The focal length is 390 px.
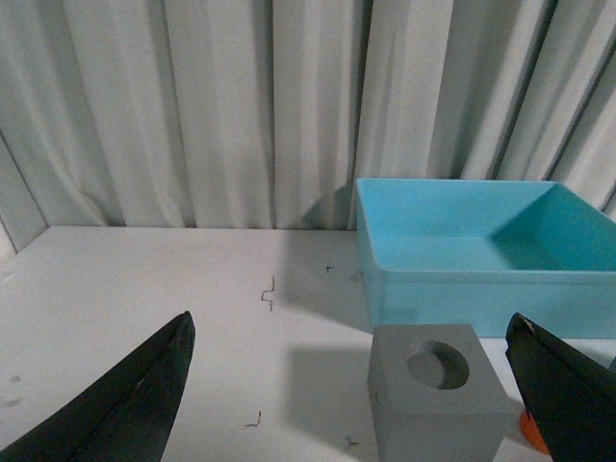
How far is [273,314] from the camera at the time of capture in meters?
0.479

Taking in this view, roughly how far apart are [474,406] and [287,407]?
0.173 metres

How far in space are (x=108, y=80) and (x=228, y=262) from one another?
0.291 meters

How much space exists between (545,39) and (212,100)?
446 millimetres

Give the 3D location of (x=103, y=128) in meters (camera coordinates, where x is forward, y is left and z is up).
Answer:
(0.534, 0.286, 0.151)

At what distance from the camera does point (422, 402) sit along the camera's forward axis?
0.915 ft

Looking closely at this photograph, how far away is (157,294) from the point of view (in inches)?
20.06

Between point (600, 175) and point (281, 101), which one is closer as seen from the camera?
point (281, 101)

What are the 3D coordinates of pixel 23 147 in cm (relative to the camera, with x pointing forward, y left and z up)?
(55.9, 41.8, 13.1)

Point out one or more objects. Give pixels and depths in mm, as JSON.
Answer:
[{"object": "round cube", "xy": [438, 405], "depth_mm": 277}]

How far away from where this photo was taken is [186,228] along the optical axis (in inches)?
25.61

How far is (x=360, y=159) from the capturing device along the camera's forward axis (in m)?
0.564

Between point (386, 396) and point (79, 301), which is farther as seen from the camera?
point (79, 301)

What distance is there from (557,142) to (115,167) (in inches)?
25.88

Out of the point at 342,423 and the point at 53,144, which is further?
the point at 53,144

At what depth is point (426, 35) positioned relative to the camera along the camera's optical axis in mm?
465

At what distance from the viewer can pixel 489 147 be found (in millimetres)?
568

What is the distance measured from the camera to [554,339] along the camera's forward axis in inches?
3.38
